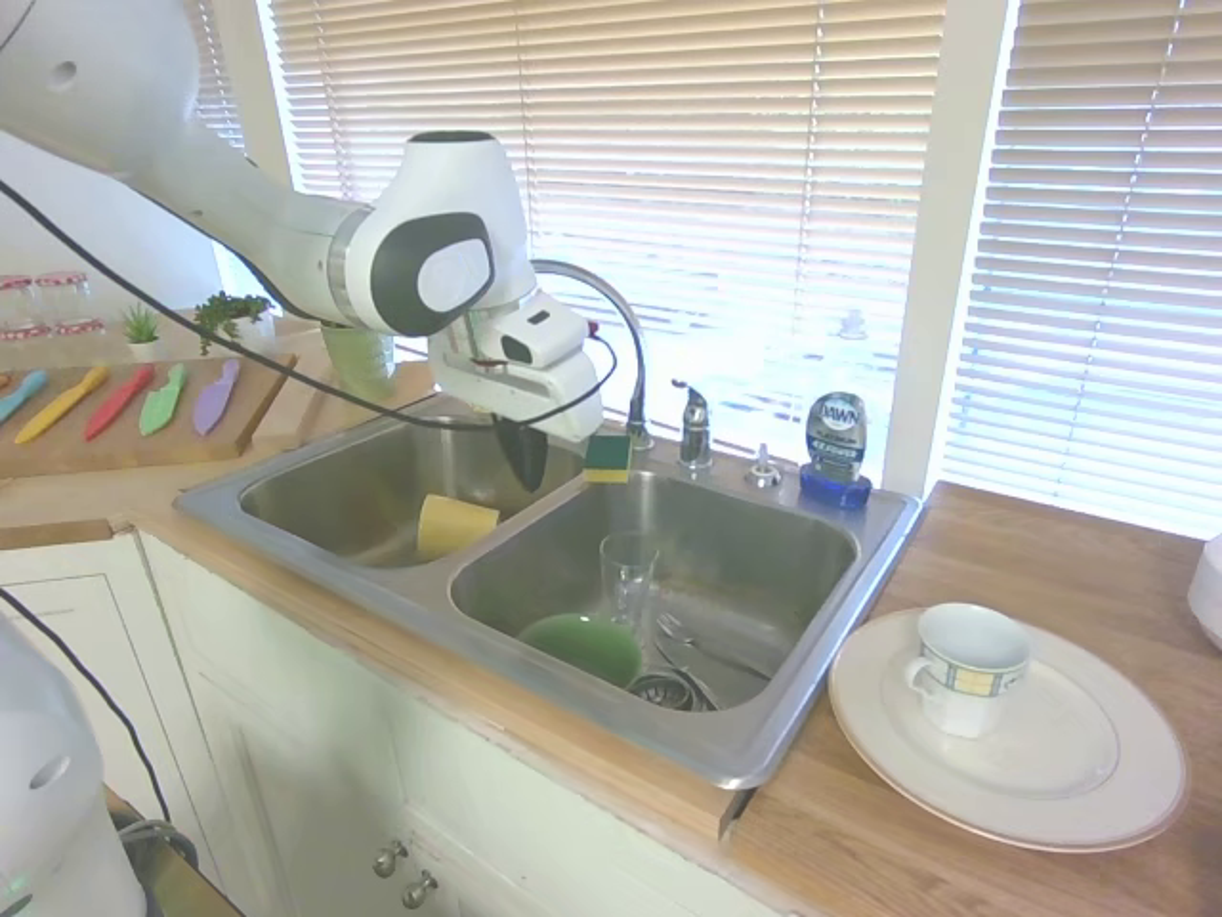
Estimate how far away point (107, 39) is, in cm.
33.1
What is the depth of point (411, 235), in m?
0.51
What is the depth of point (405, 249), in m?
0.51
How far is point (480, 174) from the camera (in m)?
0.56
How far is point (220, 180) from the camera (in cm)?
50.2
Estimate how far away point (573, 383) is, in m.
0.62
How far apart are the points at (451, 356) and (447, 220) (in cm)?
19.9
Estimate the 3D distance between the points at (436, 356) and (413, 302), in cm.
20.7
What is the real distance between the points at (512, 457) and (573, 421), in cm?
13.3
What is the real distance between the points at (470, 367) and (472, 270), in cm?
16.4
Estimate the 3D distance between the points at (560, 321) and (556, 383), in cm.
5.4
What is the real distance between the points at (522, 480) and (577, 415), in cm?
15.6
